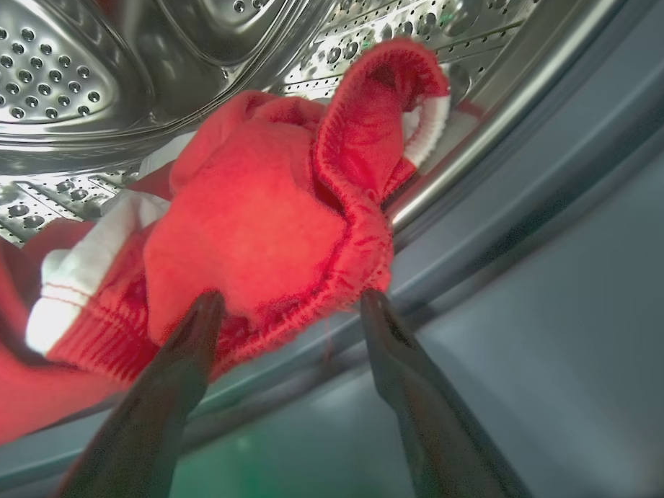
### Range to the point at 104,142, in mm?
312mm

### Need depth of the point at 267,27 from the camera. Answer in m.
0.315m

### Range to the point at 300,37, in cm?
30.9cm

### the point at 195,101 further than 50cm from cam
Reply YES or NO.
NO

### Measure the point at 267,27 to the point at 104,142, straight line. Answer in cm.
18.3cm

